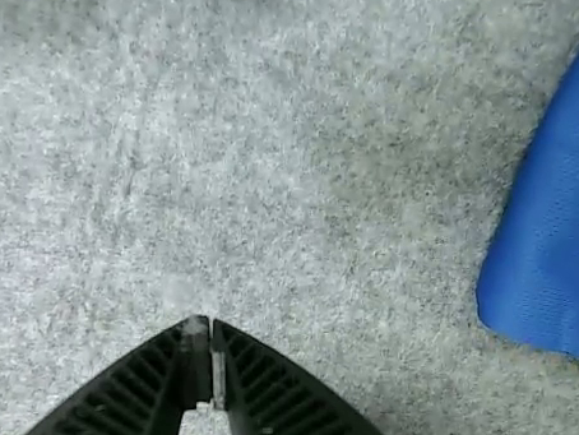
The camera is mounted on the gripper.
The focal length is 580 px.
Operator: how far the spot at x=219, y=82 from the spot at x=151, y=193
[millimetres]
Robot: 42
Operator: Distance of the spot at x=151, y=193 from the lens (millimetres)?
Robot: 185
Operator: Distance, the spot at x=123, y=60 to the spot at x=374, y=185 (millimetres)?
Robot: 87
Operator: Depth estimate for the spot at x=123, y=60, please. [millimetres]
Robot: 173
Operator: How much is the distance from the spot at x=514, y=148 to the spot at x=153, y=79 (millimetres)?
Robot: 114
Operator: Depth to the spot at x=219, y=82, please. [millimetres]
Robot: 177
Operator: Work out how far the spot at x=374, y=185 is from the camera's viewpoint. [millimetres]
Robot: 190
